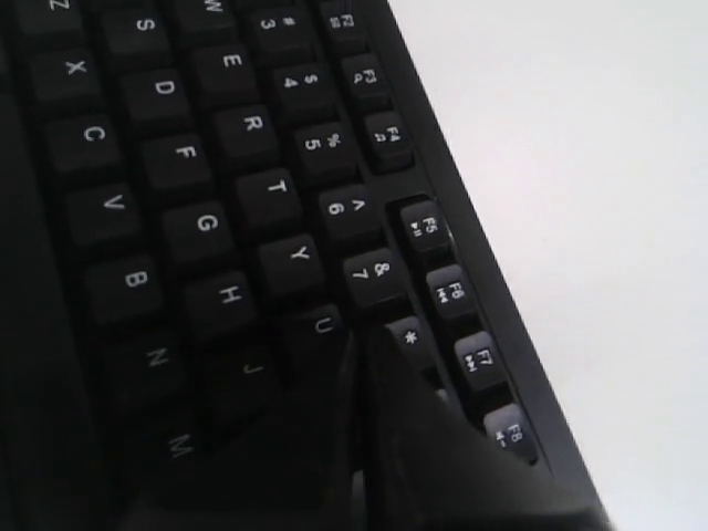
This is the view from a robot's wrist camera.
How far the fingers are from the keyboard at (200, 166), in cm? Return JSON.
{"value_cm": 6.8}
